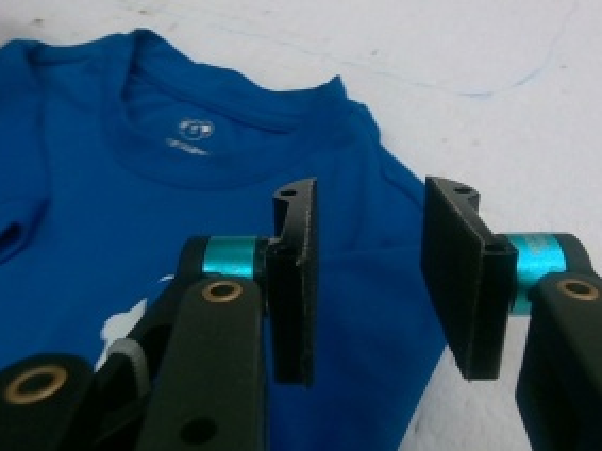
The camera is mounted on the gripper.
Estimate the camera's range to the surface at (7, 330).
17.3 centimeters
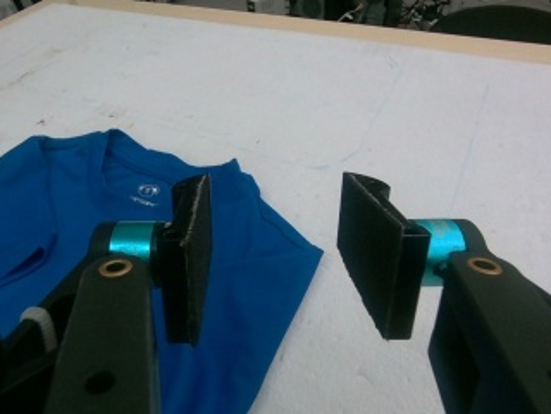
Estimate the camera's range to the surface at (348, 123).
31.2 centimeters
